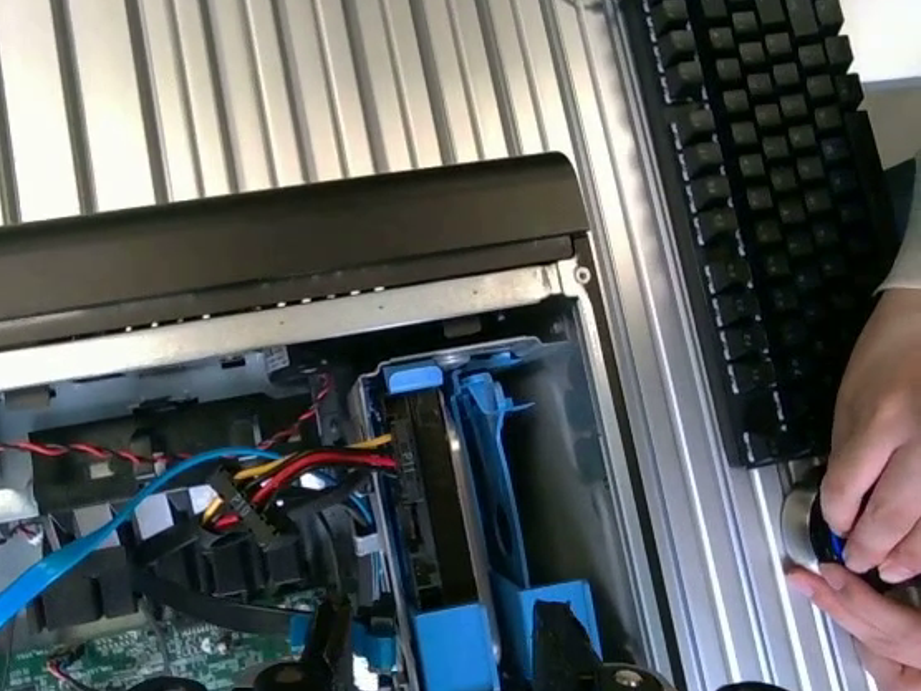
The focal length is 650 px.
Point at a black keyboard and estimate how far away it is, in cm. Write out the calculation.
Pixel: (779, 204)
Edges: (673, 222), (880, 174)
Size in pixels = sqrt((880 - 673)**2 + (222 - 174)**2) = 212 px
Actual size ~ 12.0 cm
Distance = focal length * actual size / size in pixels = 650 * 12.0 / 212 = 36.8 cm
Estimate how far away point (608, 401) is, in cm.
18.9
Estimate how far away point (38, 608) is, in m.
0.235
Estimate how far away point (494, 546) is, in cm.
22.7
